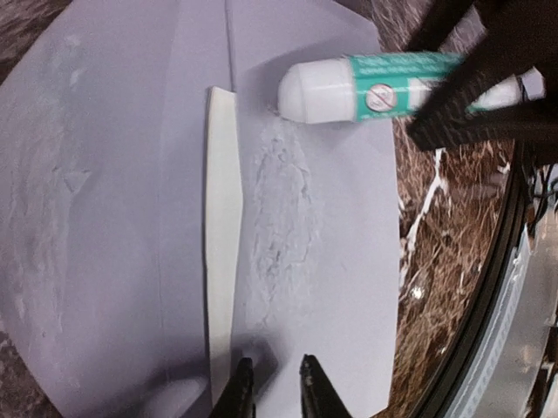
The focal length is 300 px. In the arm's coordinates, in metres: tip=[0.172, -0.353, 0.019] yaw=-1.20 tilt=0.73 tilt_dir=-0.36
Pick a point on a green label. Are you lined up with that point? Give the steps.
Green label: pixel (394, 83)
Where the gripper would land if lowered straight down: (267, 361)
Error right in the image ≈ 0.024 m
Error up in the image ≈ 0.092 m
Image right, in the arm's axes = (cos(yaw), sin(yaw)) = (cos(-1.20), sin(-1.20)) = (0.362, -0.932)
Image up, in the arm's axes = (-sin(yaw), cos(yaw)) = (0.932, 0.362)
Move = error right × image right + error up × image up = 0.024 × (0.362, -0.932) + 0.092 × (0.932, 0.362) = (0.094, 0.011) m
Target = tip + move = (0.172, -0.353) + (0.094, 0.011) = (0.266, -0.342) m
Length of the move = √(0.094² + 0.011²) = 0.095 m
Lined up (within 0.02 m)? 0.095 ≥ 0.02, so no
